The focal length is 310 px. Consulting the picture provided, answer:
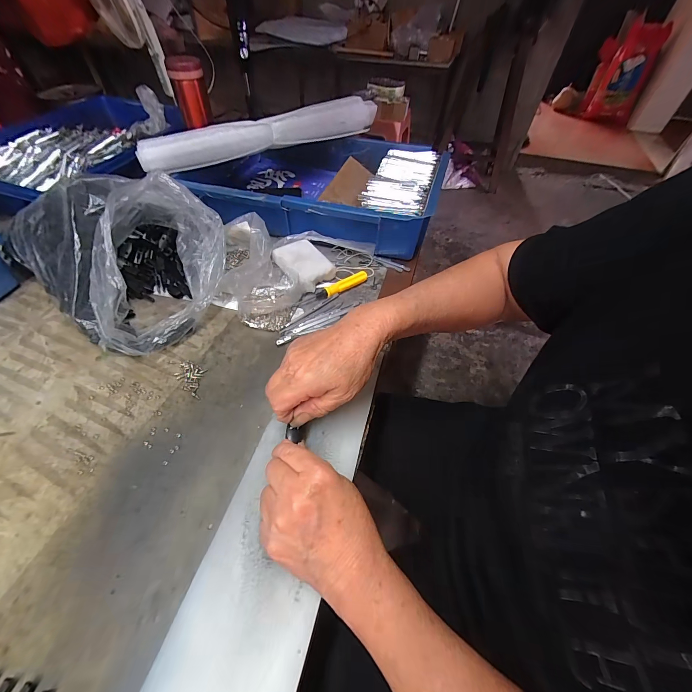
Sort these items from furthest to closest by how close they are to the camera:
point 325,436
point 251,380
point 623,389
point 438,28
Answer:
point 438,28, point 251,380, point 325,436, point 623,389

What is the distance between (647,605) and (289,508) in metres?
0.189

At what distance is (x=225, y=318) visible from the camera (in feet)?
1.320

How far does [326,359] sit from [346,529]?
0.398 feet

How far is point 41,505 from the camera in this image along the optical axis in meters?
0.260

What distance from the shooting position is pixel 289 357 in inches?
10.30

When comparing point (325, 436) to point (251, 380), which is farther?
point (251, 380)

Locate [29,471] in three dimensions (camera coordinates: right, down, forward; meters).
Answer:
(-0.289, 0.115, 0.277)

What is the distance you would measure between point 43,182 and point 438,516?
30.07 inches

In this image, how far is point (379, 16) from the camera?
1.319m

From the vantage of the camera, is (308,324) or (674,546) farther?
(308,324)

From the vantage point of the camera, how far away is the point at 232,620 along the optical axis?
215mm

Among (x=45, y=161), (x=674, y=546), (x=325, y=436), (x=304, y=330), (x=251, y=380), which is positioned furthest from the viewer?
(x=45, y=161)

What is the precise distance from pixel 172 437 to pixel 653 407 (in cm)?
37.0

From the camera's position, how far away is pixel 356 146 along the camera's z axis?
59.3 centimetres

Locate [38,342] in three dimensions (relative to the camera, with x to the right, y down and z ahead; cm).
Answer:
(-37.2, -0.5, 36.5)

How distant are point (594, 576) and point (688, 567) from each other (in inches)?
1.60

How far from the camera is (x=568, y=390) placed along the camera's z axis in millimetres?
233

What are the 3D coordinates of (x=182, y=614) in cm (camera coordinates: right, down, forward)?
(-11.7, 19.1, 21.9)

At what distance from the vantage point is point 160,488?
0.274 metres

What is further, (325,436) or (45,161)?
(45,161)

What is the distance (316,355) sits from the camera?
251 millimetres

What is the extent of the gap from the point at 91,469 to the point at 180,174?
1.450 feet
